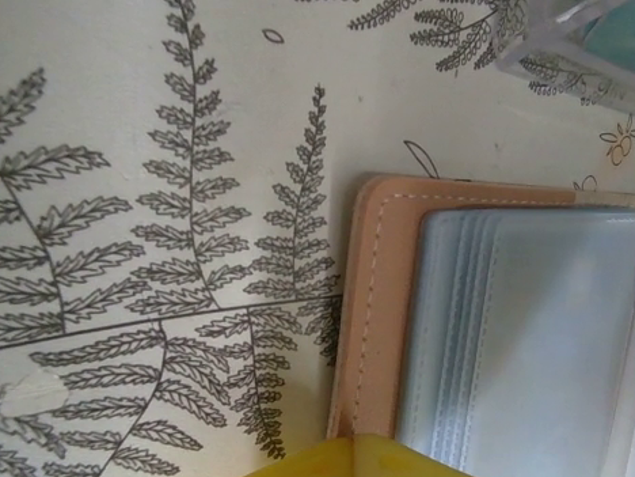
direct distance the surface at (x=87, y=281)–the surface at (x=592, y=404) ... 10.9 cm
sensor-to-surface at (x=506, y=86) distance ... 10.2 cm
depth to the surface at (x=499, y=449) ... 10.1 cm
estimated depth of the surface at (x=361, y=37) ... 8.4 cm
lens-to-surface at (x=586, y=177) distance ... 12.2 cm
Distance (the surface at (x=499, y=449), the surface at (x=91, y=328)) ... 7.9 cm
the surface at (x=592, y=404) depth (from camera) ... 11.6 cm
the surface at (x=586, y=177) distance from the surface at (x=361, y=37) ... 7.1 cm
